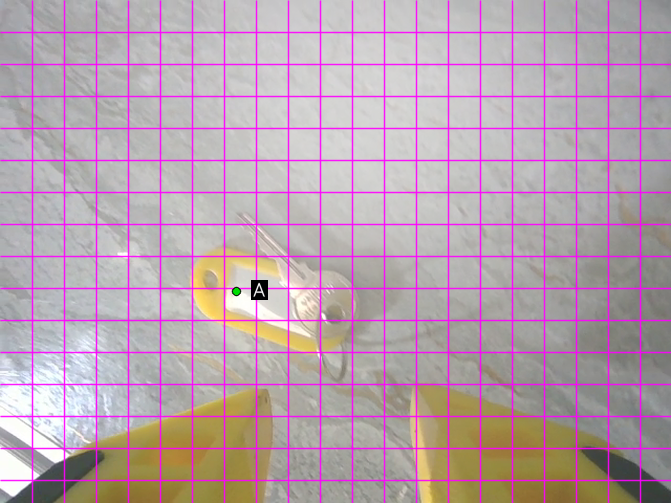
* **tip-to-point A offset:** 1.2 inches to the left; 0.4 inches up; 1.3 inches forward
